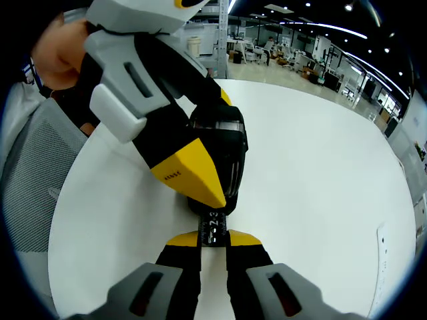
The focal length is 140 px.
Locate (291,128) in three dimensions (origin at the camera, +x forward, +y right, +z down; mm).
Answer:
(229, 138, -67)

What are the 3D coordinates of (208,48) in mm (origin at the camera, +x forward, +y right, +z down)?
(729, -53, -799)

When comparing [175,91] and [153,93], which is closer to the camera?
[153,93]

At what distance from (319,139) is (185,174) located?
10.42 inches

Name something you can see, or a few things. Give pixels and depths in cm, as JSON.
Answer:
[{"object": "case", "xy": [224, 154], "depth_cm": 9.3}]

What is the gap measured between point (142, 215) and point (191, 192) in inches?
3.75

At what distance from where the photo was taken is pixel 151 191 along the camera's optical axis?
0.151 meters

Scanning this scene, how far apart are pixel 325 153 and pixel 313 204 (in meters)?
0.112

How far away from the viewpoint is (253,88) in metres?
0.328

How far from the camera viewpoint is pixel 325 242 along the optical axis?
111 millimetres

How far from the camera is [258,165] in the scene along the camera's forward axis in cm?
17.6

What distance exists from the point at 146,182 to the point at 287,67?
5.277 m

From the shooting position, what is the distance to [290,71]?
3327 millimetres

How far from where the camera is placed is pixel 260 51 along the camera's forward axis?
119.43 inches

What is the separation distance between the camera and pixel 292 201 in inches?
5.77

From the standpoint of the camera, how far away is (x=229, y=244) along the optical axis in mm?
83

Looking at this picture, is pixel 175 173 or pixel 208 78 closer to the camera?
pixel 175 173

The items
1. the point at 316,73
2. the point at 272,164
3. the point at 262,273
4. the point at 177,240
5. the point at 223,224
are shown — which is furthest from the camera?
the point at 316,73
